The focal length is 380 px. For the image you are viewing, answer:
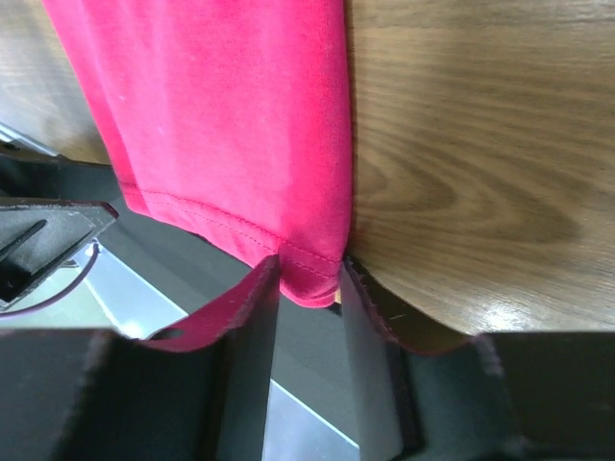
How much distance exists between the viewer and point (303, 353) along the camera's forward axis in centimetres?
24.9

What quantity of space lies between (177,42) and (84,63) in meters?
0.092

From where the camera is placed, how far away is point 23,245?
219 millimetres

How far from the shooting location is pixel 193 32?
0.430ft

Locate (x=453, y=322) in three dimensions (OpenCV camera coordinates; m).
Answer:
(0.057, 0.041, 0.140)

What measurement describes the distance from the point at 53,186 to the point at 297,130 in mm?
220

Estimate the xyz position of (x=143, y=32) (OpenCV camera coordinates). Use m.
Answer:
(-0.065, -0.074, 0.149)

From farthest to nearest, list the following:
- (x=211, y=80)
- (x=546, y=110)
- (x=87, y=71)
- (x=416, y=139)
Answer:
(x=87, y=71) → (x=211, y=80) → (x=416, y=139) → (x=546, y=110)

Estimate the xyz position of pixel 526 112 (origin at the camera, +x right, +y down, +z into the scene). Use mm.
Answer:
(53, -25, 88)

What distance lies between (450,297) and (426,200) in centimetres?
4.1

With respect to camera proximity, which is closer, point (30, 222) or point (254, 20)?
point (254, 20)

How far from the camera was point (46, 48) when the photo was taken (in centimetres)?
26.4

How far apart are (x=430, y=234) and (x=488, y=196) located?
0.026m

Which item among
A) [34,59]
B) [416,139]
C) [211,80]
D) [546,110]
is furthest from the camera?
[34,59]

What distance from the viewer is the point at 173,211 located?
0.687 feet

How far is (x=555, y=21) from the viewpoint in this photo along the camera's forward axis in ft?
0.249

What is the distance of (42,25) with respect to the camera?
24.5 centimetres

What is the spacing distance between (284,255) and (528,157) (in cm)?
10.0

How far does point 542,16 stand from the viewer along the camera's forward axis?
0.077 metres

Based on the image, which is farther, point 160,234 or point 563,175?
point 160,234

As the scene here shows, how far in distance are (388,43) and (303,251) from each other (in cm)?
8.4

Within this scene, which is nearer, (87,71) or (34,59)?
(87,71)

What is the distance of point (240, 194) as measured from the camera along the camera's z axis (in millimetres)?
165
